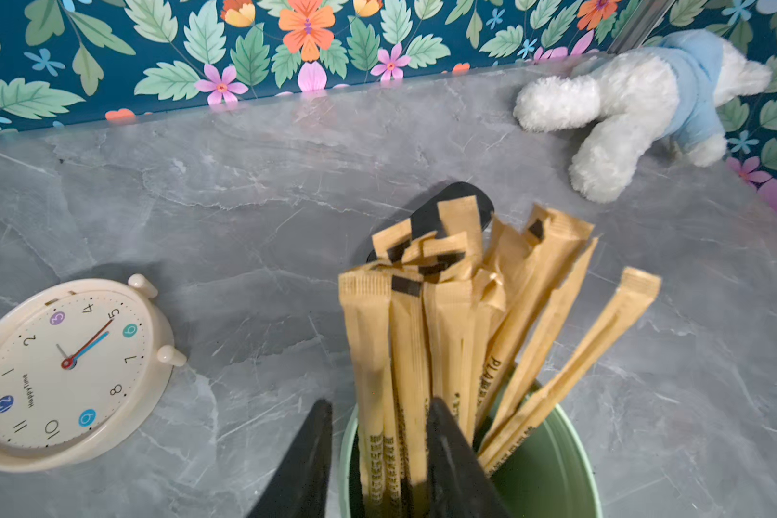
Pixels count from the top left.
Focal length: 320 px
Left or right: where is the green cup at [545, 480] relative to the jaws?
right
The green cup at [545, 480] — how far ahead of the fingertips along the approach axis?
around 2.1 cm
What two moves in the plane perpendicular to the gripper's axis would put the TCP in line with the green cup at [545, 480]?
7.3 cm to the right, then 7.3 cm down
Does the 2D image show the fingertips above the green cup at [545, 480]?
yes
